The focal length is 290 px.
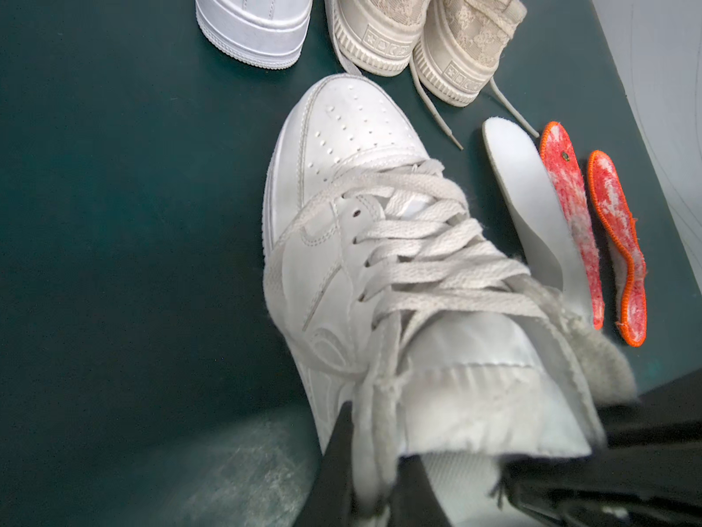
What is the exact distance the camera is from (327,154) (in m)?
0.15

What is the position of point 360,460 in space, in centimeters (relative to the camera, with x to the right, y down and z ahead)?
(0.3, 4.5, 7.3)

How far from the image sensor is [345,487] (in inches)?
2.60

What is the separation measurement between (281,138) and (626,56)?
2.264 ft

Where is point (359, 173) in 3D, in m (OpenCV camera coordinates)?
(0.005, -0.040, 0.138)

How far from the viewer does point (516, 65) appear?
0.36m

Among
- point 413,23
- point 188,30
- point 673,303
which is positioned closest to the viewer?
point 188,30

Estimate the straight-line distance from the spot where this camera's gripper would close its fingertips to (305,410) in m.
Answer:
0.09

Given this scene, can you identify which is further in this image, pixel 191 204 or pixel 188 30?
pixel 188 30

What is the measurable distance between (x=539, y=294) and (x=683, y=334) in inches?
19.80

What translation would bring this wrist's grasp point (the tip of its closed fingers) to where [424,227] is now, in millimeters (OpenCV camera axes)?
(23, -62, 20)

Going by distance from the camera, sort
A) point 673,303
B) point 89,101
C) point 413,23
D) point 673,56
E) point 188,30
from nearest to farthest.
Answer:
point 89,101
point 188,30
point 413,23
point 673,303
point 673,56

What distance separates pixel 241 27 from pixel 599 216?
419 mm

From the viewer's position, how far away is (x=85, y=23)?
0.582 feet

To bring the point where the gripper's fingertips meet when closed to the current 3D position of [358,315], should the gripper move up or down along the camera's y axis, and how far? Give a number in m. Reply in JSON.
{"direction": "up", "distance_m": 0.031}

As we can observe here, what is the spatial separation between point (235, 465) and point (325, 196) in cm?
13.8

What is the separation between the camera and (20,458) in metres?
0.13

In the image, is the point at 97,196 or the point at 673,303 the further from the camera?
the point at 673,303

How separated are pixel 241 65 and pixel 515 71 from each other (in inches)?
13.09

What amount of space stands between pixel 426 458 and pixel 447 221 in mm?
83

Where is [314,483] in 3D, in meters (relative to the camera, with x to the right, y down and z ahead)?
(-0.008, 0.046, 0.067)

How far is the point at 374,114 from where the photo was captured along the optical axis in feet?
0.53

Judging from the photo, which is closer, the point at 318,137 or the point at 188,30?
the point at 318,137

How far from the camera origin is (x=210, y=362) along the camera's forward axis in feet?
0.54

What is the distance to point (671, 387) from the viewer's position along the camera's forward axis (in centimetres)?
8.3

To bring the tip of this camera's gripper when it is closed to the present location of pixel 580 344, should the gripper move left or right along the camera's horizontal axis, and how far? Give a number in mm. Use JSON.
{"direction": "right", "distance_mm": 66}

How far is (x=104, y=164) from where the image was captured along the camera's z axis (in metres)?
0.17
